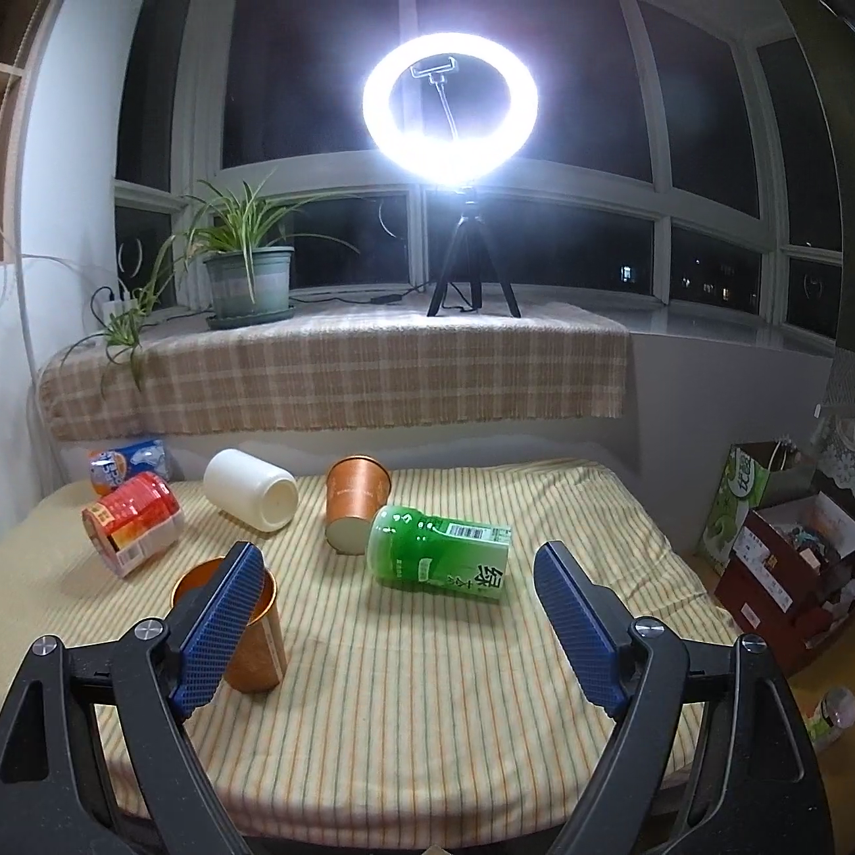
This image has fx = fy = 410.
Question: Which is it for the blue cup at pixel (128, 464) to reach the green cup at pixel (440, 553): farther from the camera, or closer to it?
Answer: closer

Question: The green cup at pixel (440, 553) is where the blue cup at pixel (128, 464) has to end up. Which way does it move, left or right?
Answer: right

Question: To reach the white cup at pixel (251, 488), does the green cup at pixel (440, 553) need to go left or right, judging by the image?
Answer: left

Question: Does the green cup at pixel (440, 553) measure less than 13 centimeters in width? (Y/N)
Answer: Y

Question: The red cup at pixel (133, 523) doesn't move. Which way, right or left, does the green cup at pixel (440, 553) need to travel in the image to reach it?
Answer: left

